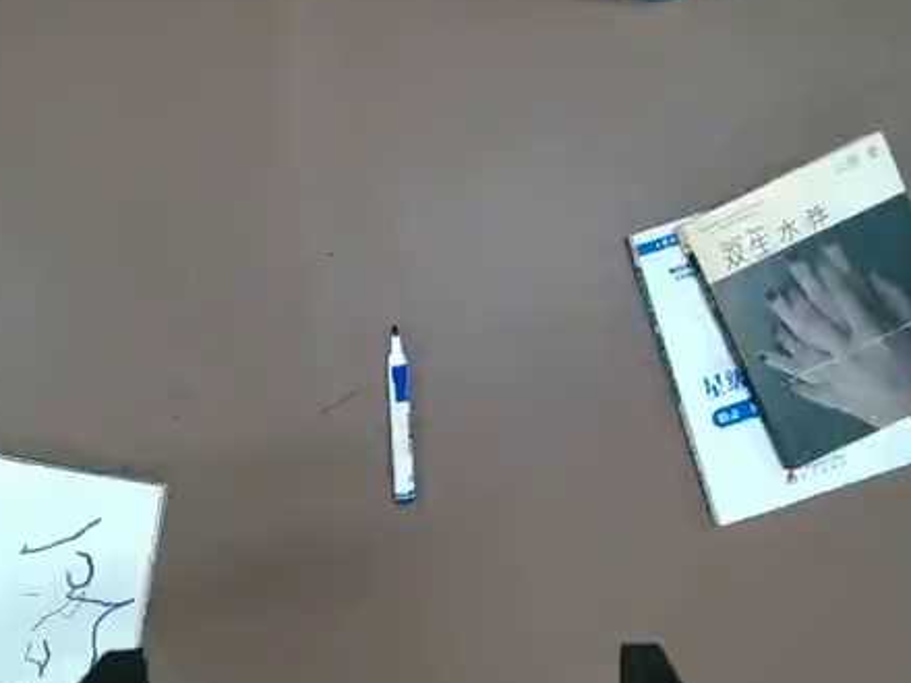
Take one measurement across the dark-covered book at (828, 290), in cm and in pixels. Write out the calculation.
Physical size ≈ 20.6 cm
Edge pixels: (779, 180), (888, 423)
Size in the image = √((888 − 779)² + (423 − 180)²) = 266 px
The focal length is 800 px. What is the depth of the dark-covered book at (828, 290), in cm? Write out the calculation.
Distance = focal length × physical size ÷ size in the image = 800 × 20.6 ÷ 266 = 62.0 cm
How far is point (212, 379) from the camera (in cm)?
62.4
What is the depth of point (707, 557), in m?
0.639
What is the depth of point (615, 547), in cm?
63.8
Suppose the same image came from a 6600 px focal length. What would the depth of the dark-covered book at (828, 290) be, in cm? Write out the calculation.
Distance = focal length × physical size ÷ size in the image = 6600 × 20.6 ÷ 266 = 511.1 cm
